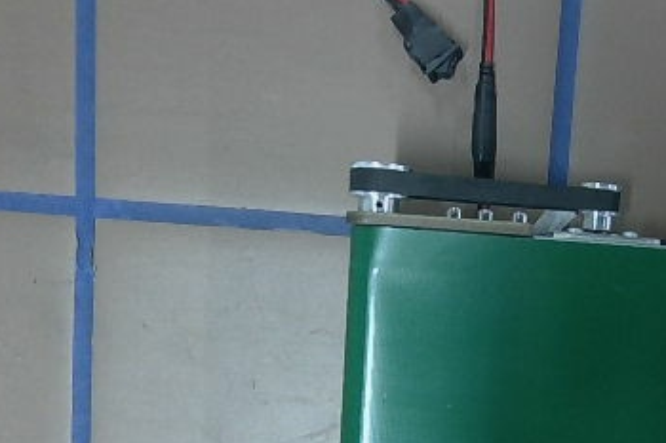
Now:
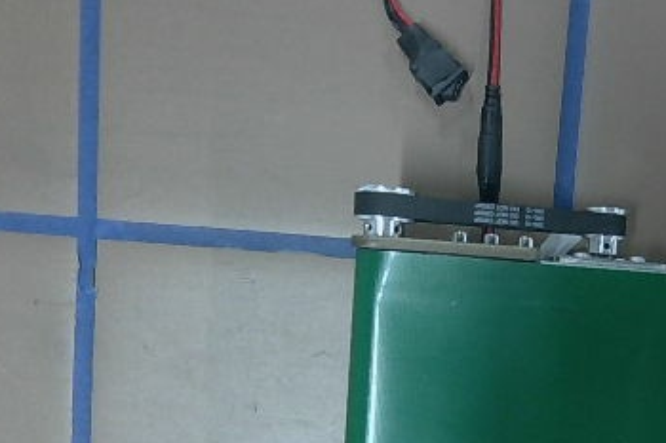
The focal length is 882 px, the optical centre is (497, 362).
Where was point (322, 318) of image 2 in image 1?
[319, 296]
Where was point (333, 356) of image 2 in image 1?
[331, 333]
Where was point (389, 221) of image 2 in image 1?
[383, 197]
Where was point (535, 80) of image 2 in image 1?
[529, 57]
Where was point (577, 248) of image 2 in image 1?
[571, 223]
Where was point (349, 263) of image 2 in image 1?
[344, 240]
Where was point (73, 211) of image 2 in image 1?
[71, 191]
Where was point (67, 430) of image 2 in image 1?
[68, 408]
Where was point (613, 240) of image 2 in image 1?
[607, 216]
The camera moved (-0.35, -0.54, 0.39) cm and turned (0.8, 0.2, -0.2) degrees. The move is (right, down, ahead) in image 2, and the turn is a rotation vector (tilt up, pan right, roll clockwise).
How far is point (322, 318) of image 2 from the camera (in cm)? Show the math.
Match in image 1: (319, 296)
Lens distortion: small
With the camera's turn undone = (319, 296) rotated by (-0.8, -0.2, 0.2) degrees = (316, 308)
Parallax in y = 308 - 318 = -10 px
Pixels from centre = 308 - 362 = -54 px
Depth = (focal length * move down - pixels from centre * move ahead) / parallax = (882 * (-0.54) - (-54) * 0.39) / (-10) = (-476.28 - (-21.06)) / (-10) = -455.22 / (-10) = 45.5 cm
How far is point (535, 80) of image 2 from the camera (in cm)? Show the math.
Match in image 1: (529, 57)
Lens distortion: small
With the camera's turn undone = (529, 57) rotated by (-0.8, -0.2, 0.2) degrees = (527, 71)
Parallax in y = 71 - 80 = -9 px, too small to triangulate
Depth by eye ≈ 43.8 cm
